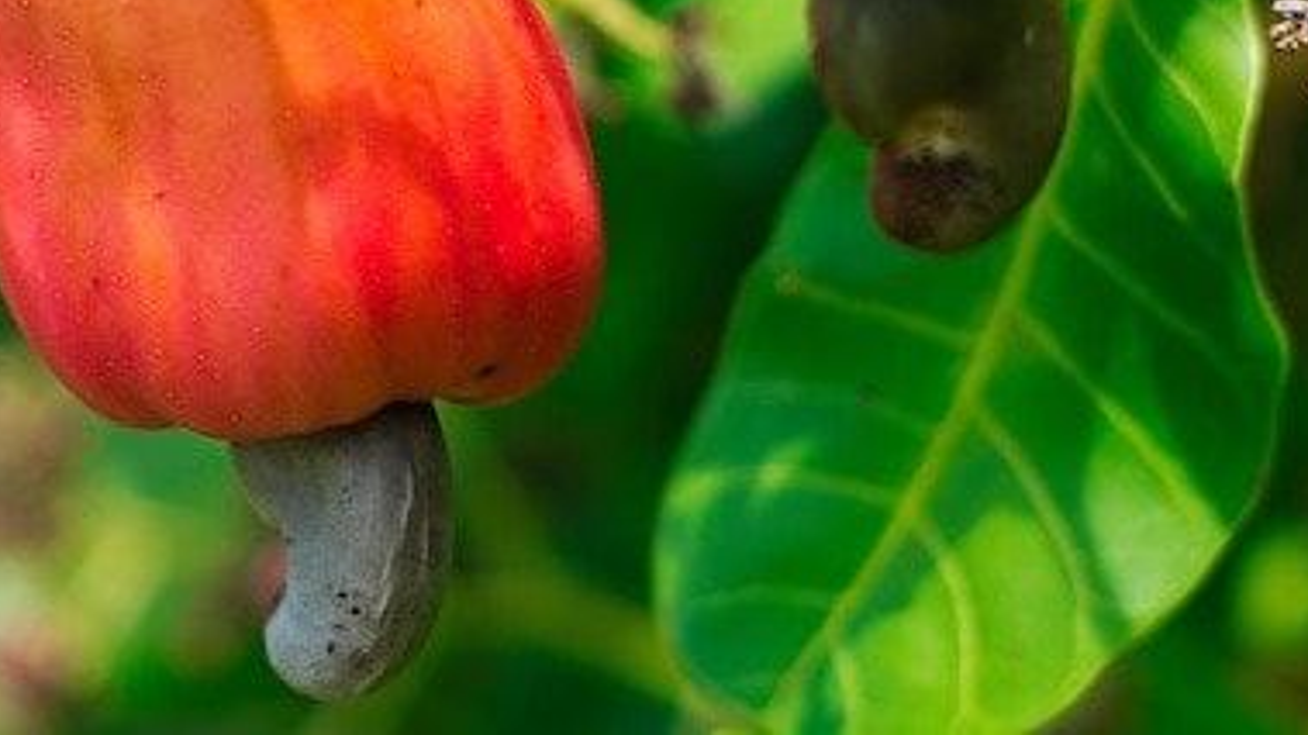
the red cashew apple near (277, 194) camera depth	18.3 inches
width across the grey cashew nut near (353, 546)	0.7 inches
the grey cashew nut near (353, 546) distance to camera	18.5 inches
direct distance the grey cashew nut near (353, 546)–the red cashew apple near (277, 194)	1.4 inches
